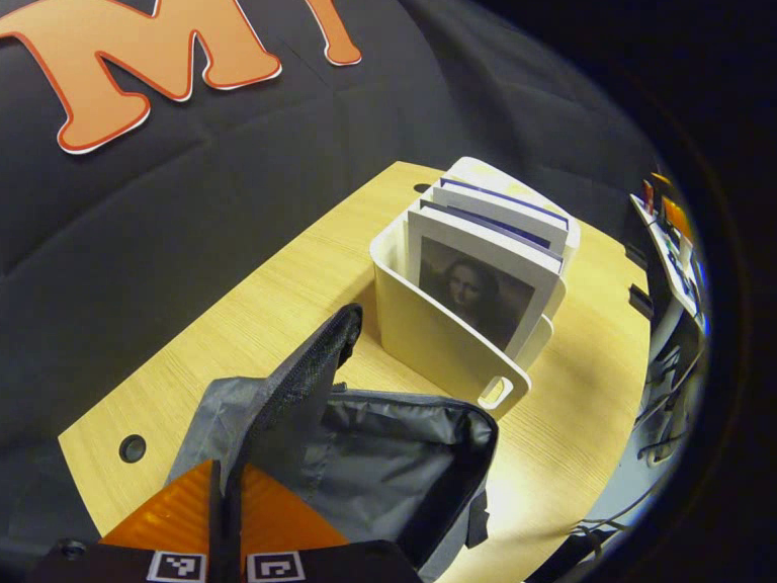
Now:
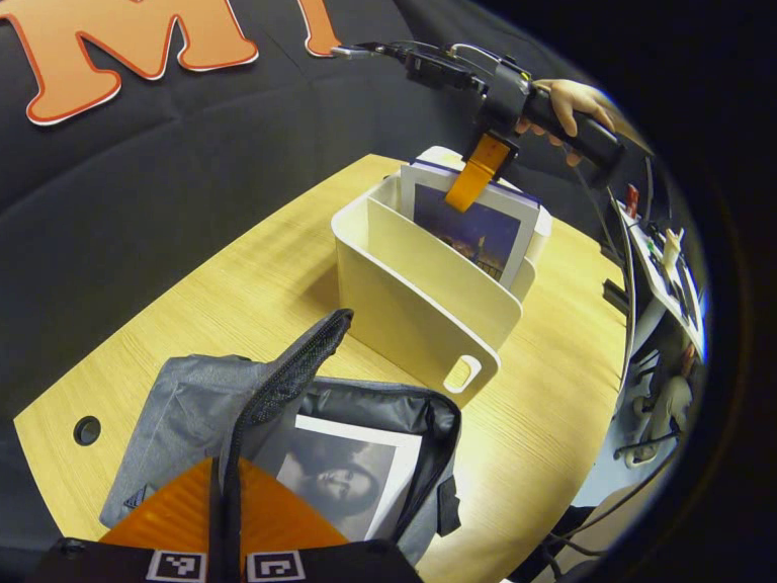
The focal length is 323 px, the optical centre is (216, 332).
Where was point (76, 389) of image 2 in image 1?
[120, 408]
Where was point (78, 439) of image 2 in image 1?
[124, 457]
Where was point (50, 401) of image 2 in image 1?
[94, 420]
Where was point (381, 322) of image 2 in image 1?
[416, 341]
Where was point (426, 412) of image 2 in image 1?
[463, 425]
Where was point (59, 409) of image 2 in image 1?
[103, 428]
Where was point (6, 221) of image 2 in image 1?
[46, 251]
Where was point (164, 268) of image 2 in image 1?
[203, 289]
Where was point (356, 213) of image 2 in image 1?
[391, 237]
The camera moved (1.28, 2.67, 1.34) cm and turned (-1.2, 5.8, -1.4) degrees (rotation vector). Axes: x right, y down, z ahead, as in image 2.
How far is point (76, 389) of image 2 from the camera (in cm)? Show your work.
Same point in image 1: (120, 408)
Lens distortion: too large to triangulate
Depth ~ 52.8 cm
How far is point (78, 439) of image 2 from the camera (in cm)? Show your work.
Same point in image 1: (124, 457)
Lens distortion: too large to triangulate
Depth ~ 46.6 cm
